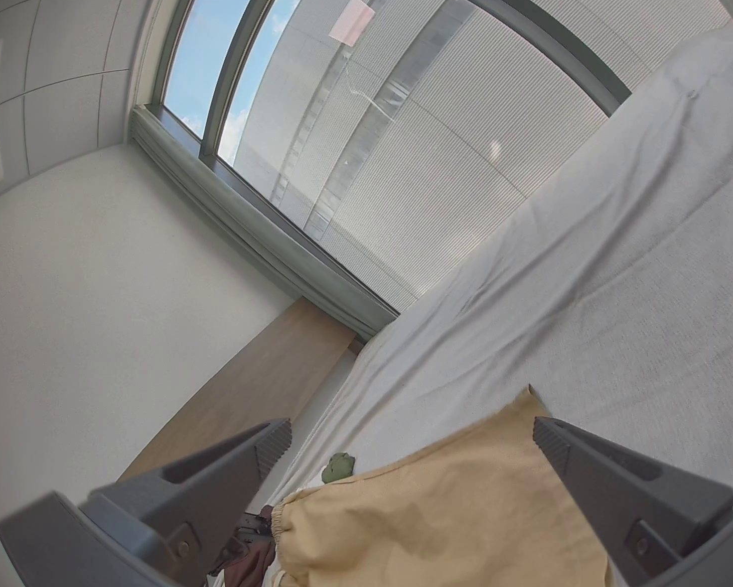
Input: Quick one: depth of pixel (302, 378)?
[A] 5574 mm [B] 12020 mm [C] 2585 mm [D] 1198 mm
Output: D
Input: Which one's further back, pixel (573, 368) or pixel (430, 460)?
[A] pixel (573, 368) [B] pixel (430, 460)
Output: B
Input: Ranking pixel (397, 156) and pixel (259, 340) by distance from the camera, which comes out farther?
[A] pixel (259, 340) [B] pixel (397, 156)
Output: A
Input: Who is nearer to the camera, pixel (195, 169) or pixel (582, 271)?
[A] pixel (582, 271) [B] pixel (195, 169)
Output: A
